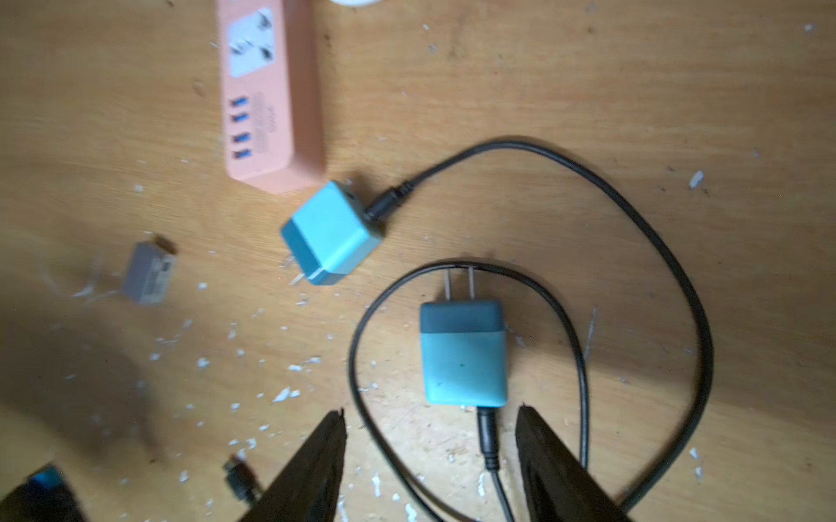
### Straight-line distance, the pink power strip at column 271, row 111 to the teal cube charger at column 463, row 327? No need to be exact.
About 157 millimeters.

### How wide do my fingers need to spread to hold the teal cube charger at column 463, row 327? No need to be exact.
About 38 millimeters.

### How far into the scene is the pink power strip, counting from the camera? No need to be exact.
About 170 millimeters.

